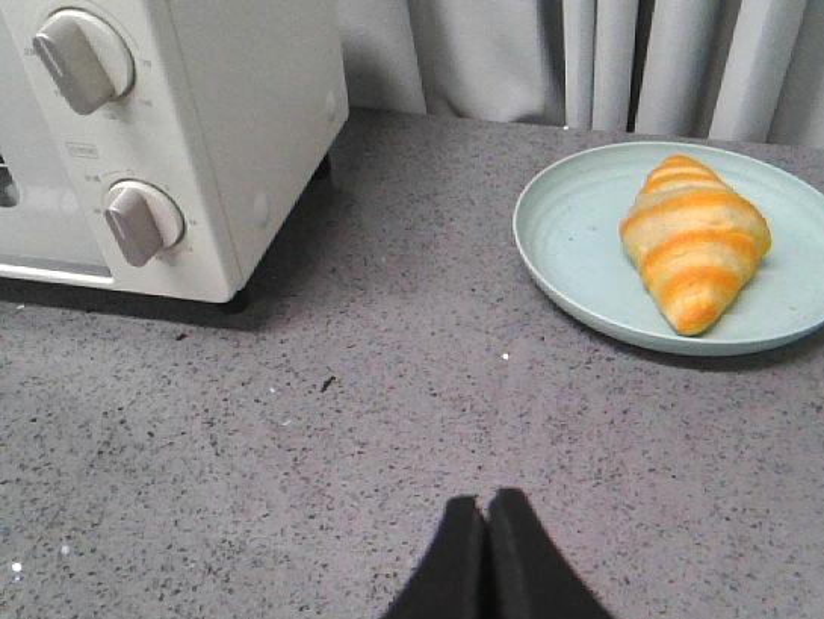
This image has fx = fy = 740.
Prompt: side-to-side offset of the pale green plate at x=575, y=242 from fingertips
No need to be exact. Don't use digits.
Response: six centimetres right

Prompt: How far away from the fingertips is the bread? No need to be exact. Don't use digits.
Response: thirty-three centimetres

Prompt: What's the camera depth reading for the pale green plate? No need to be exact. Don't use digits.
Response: forty-seven centimetres

